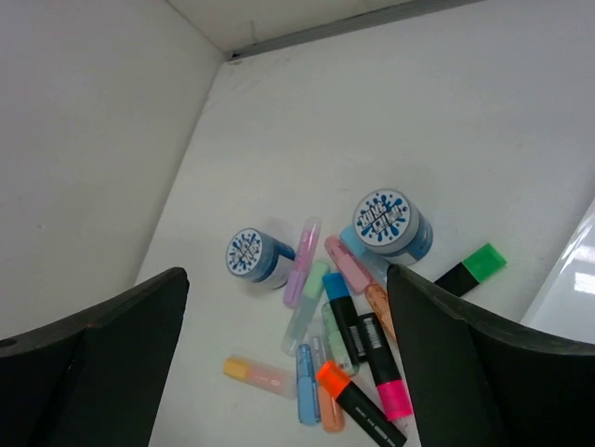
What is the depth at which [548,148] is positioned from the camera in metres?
0.36

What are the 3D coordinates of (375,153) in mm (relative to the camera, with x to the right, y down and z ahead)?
(98, -95, 477)

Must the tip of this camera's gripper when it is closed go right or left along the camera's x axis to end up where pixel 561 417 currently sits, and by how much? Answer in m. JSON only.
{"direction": "right", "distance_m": 0.045}

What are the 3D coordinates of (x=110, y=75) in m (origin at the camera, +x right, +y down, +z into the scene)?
(-0.323, -0.256, 0.622)

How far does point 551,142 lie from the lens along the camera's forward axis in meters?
0.36

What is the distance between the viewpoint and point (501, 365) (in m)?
0.07

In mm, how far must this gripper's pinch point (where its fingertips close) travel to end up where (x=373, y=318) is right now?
271

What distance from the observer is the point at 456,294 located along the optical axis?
1.158 ft

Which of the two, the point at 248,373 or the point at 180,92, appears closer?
the point at 248,373

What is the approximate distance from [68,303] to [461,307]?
68.6 cm

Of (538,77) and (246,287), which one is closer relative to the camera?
(538,77)

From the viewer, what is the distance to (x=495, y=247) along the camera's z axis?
359mm

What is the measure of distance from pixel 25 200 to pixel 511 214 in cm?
65.5

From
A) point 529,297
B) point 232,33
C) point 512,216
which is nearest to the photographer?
point 529,297

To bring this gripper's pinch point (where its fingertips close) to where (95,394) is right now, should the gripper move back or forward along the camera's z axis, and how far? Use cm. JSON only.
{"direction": "back", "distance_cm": 6.7}

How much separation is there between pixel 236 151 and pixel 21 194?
33.4cm

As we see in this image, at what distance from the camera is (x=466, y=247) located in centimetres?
37.4

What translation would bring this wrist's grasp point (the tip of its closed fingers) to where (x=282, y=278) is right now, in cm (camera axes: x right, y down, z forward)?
(-1.7, 4.9, 32.6)

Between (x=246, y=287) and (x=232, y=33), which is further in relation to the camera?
(x=232, y=33)

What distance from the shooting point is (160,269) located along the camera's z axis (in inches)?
25.73

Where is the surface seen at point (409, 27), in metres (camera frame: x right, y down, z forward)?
(0.157, -0.282, 0.517)

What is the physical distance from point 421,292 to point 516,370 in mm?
49

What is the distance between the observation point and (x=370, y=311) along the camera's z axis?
40.9 cm

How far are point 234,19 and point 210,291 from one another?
0.50 metres

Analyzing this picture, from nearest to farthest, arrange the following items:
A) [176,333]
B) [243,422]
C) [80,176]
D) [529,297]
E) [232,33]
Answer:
[176,333] < [529,297] < [243,422] < [80,176] < [232,33]

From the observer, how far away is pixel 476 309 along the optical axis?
0.10 meters

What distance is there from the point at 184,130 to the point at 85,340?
0.72 m
